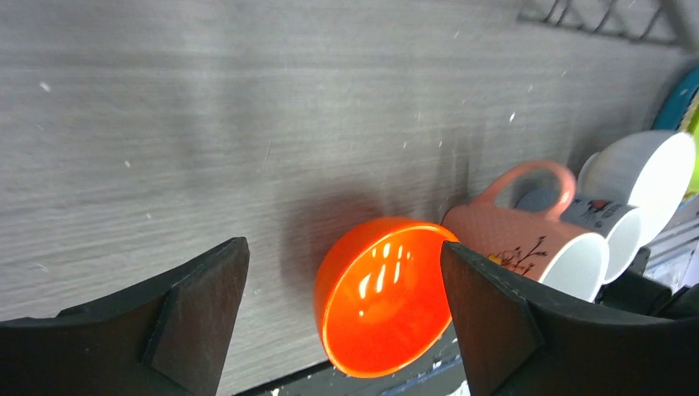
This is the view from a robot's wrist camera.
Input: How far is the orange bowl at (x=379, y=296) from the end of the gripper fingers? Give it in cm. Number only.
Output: 12.8
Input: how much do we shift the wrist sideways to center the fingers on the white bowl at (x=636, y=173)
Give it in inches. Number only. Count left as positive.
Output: -10.3
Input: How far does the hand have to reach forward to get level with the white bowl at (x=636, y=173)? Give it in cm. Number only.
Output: 13.9
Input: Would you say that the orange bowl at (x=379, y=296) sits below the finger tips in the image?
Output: yes
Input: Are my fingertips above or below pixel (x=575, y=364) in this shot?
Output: above
